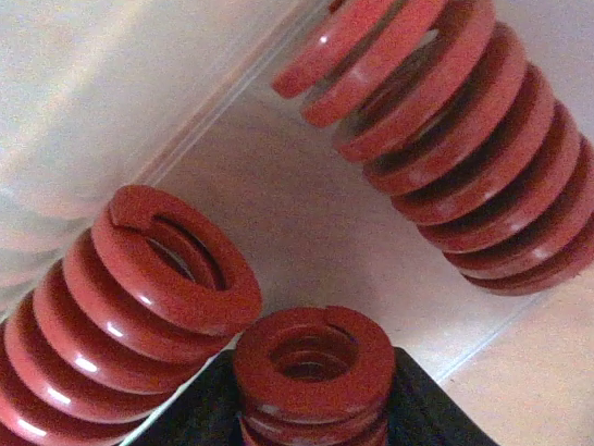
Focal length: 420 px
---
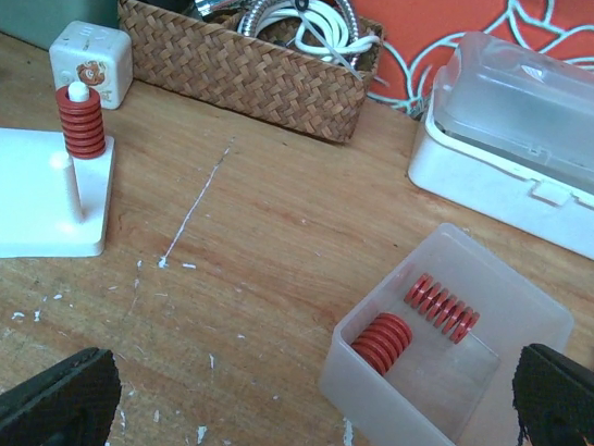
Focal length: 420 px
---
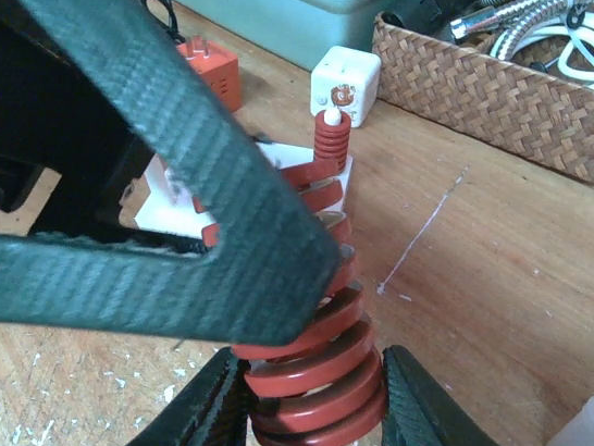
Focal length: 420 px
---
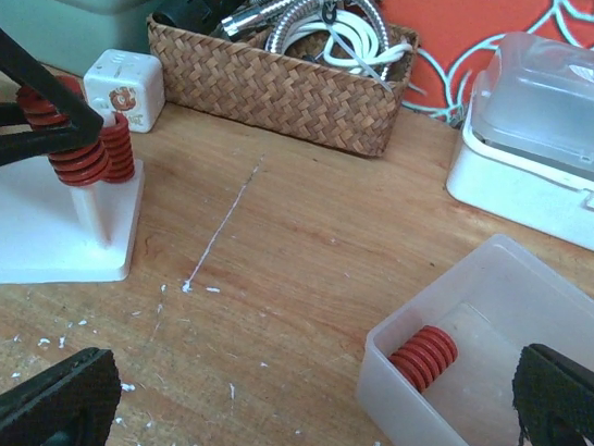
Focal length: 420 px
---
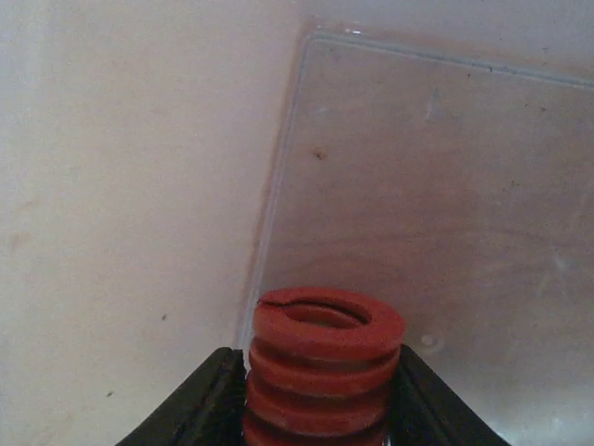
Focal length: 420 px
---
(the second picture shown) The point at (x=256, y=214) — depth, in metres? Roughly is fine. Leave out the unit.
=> 0.37
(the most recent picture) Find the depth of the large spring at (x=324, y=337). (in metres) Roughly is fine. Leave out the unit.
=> 0.08
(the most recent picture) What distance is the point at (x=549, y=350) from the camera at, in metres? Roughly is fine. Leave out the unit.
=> 0.09
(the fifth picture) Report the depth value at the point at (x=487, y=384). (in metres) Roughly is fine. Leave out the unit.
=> 0.09
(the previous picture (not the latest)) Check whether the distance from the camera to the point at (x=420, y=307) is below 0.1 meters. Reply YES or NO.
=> NO
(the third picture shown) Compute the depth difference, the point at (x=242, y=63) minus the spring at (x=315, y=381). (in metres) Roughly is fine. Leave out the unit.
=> 0.45
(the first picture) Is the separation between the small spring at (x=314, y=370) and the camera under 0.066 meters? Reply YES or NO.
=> NO
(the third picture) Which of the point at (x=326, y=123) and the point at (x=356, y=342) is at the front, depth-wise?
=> point at (x=356, y=342)
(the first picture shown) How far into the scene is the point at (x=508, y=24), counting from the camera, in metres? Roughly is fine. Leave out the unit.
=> 0.08
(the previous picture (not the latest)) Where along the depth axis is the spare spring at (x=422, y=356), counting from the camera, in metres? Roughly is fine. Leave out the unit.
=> 0.26
